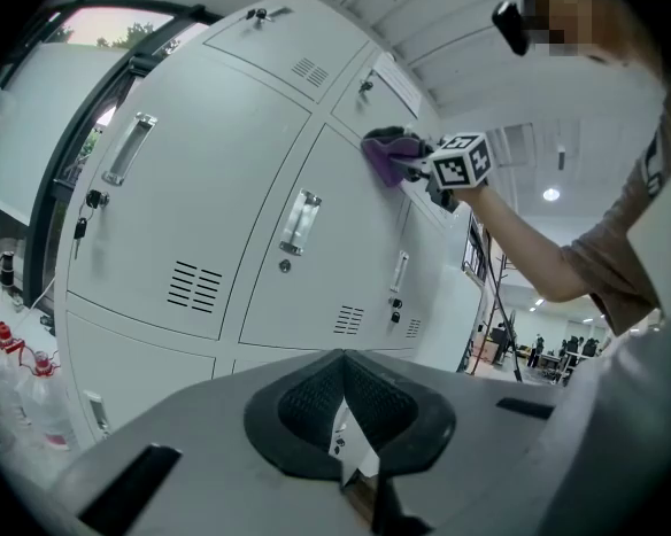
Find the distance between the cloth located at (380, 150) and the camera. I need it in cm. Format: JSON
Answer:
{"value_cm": 32.2}
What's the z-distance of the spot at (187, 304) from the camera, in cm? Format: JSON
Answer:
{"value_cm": 20.1}
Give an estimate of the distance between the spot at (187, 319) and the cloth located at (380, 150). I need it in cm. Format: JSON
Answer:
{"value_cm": 46.5}
